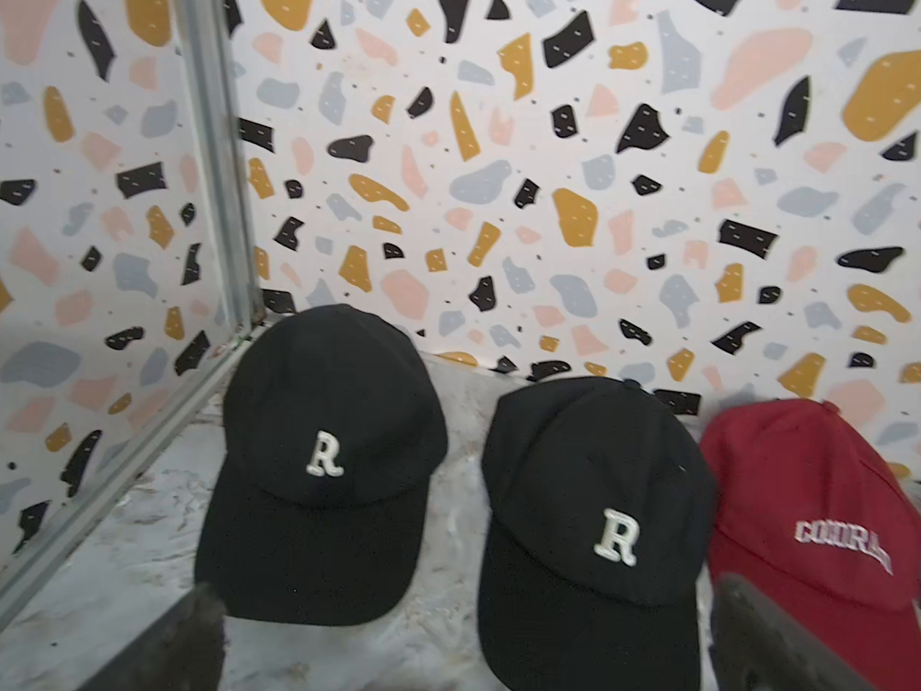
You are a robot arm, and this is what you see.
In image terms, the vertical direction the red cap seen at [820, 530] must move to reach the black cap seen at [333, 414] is up.
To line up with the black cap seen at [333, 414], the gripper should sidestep left.
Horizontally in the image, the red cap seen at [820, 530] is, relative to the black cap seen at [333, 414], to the right.
